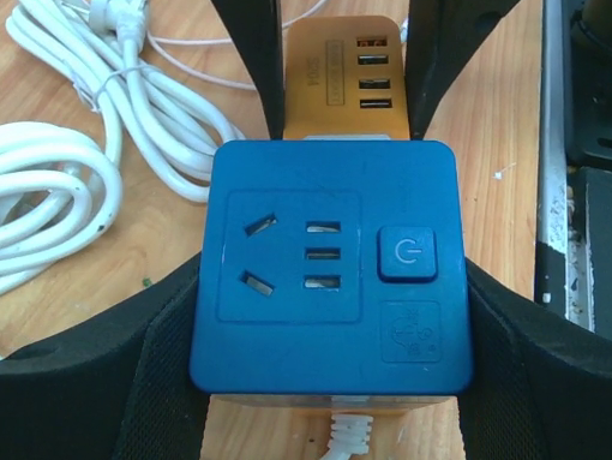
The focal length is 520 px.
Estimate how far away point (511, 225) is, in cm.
23.4
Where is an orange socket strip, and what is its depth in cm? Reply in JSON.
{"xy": [343, 54], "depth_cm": 21.1}
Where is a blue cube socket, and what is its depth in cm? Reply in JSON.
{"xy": [333, 305], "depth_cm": 10.9}
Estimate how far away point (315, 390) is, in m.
0.10
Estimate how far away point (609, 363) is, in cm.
6.8
